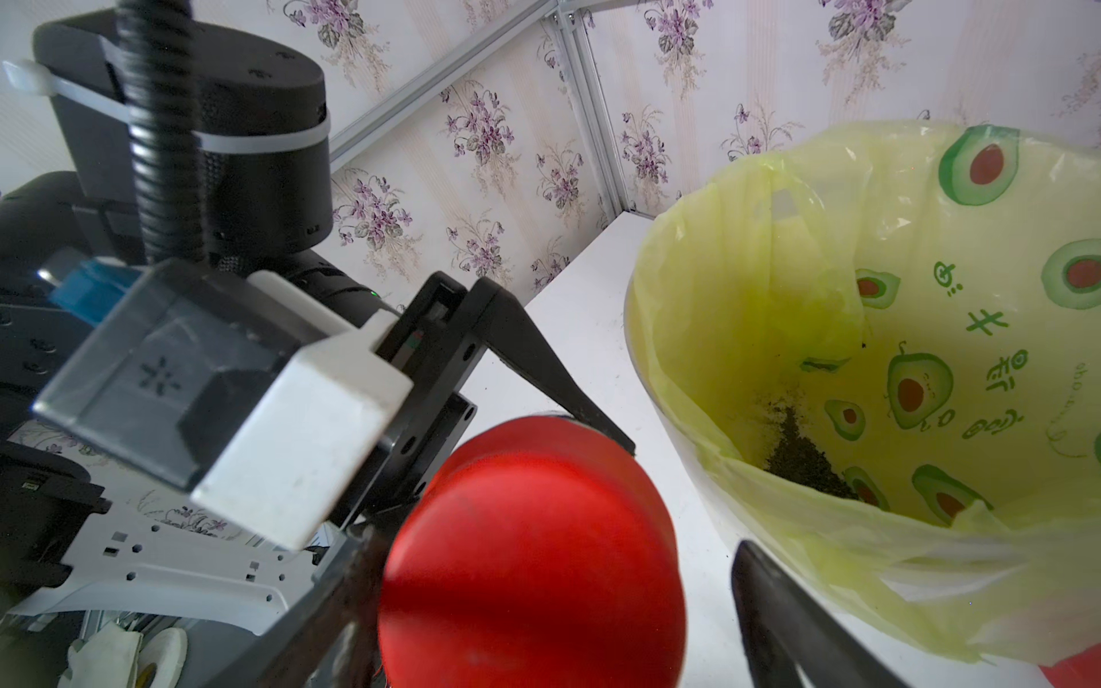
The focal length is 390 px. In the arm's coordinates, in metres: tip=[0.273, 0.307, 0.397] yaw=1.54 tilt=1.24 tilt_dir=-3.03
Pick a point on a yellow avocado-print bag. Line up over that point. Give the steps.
Yellow avocado-print bag: at (773, 298)
Going straight down, the gripper lands at: (557, 562)
Error right in the image ≈ 0.136 m
Error up in the image ≈ 0.244 m
Image right, in the arm's axes = (cos(yaw), sin(yaw)) = (cos(1.54), sin(1.54)) = (0.031, 1.000)
Image up, in the arm's axes = (-sin(yaw), cos(yaw)) = (-1.000, 0.031)
Move = error right * image right + error up * image up = 0.136 * (0.031, 1.000) + 0.244 * (-1.000, 0.031) = (-0.240, 0.144) m
Goal = tip + move = (0.273, 0.307) + (-0.240, 0.144) = (0.033, 0.451) m
Length of the move = sqrt((-0.240)^2 + 0.144^2) = 0.280 m
Lined up before the move (within 0.02 m)? 0.280 >= 0.02, so no
